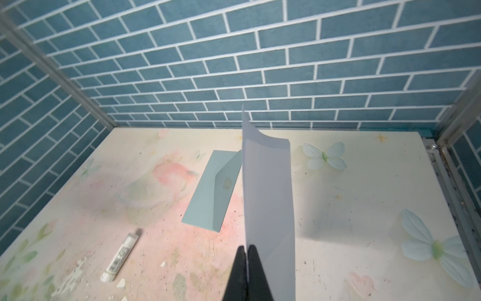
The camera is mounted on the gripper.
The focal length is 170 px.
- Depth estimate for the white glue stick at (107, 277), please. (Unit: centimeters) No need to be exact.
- Roughly 37 centimeters.
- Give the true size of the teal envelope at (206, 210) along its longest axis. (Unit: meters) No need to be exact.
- Roughly 0.22 meters.
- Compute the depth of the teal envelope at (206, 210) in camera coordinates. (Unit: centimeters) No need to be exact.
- Roughly 43 centimeters.
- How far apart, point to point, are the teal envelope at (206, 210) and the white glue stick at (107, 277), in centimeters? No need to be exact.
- Roughly 25 centimeters.
